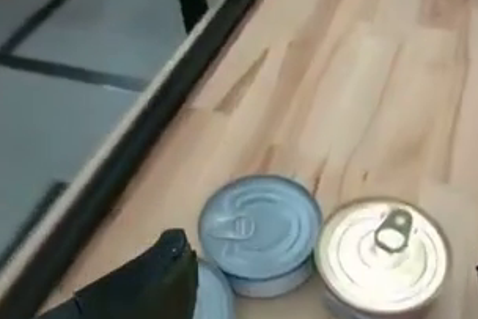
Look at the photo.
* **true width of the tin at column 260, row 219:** 8.2 centimetres
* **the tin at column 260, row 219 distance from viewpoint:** 36.1 centimetres
